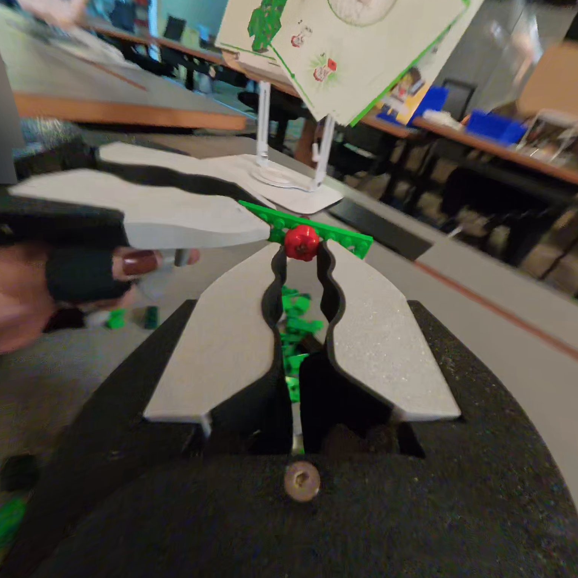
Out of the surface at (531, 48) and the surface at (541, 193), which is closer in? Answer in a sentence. Out of the surface at (531, 48) and the surface at (541, 193), closest to the camera is the surface at (541, 193).
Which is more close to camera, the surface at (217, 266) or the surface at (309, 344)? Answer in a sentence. Looking at the surface at (217, 266) and the surface at (309, 344), what sits nearer the lens is the surface at (309, 344).
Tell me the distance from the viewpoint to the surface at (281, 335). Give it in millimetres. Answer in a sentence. As far as I can tell, the surface at (281, 335) is 244 mm from the camera.
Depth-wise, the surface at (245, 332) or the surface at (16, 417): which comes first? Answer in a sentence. The nearer to the camera, of the surface at (245, 332) and the surface at (16, 417), is the surface at (245, 332).
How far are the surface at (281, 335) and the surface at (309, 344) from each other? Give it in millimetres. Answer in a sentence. The surface at (309, 344) lies at a distance from the surface at (281, 335) of about 23 mm.
